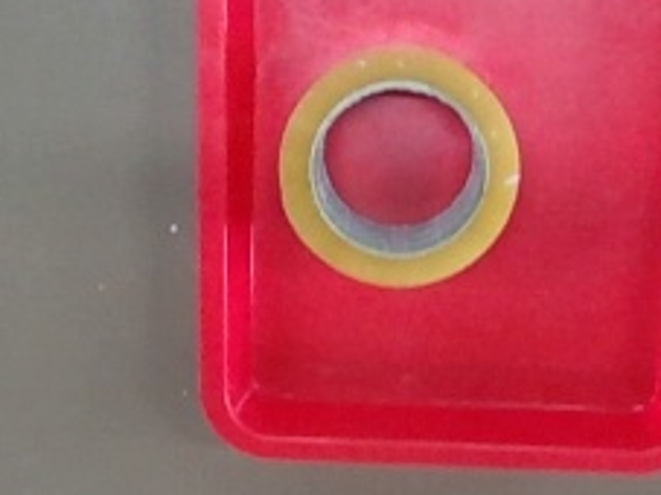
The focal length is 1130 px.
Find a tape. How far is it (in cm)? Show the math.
Position in the image: (403, 167)
Edges: (280, 167), (519, 167)
Size in the image = 519 - 280 = 239 px
Real size ≈ 11.3 cm
Depth = focal length × real size / size in the image = 1130 × 11.3 / 239 = 53.4 cm
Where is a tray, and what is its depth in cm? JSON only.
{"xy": [248, 120], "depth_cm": 55.9}
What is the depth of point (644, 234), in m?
0.579
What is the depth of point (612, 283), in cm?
58.7
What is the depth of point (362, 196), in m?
0.577
